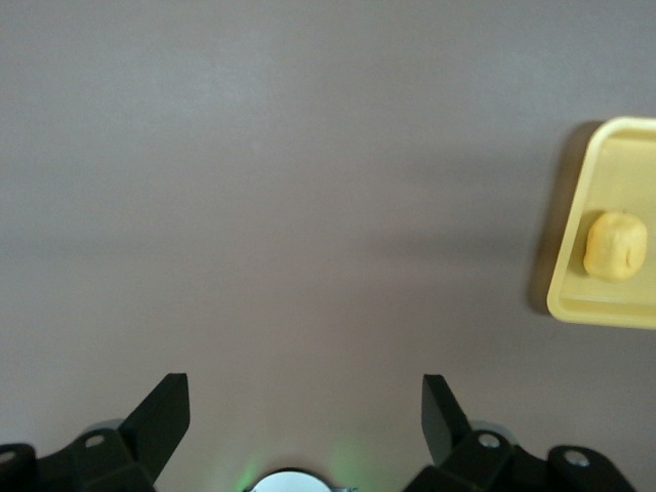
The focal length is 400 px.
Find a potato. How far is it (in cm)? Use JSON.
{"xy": [616, 251], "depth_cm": 47.8}
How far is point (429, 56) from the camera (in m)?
0.45
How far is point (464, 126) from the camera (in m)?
0.47
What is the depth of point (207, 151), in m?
0.49
